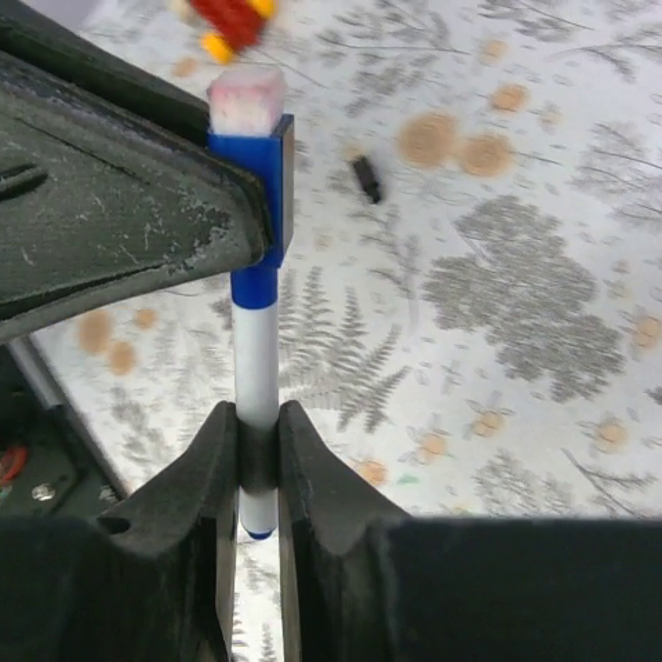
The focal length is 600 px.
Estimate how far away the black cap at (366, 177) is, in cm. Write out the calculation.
Real span: about 3.4 cm
Opposite edges: (356, 157), (378, 201)
Span in pixels = sqrt((378 - 356)^2 + (201 - 157)^2) = 49 px
Distance from the camera = focal length * real span / span in pixels = 600 * 3.4 / 49 = 41.6 cm
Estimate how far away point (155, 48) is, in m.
0.532
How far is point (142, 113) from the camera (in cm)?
10.2
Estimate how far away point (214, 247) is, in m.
0.095
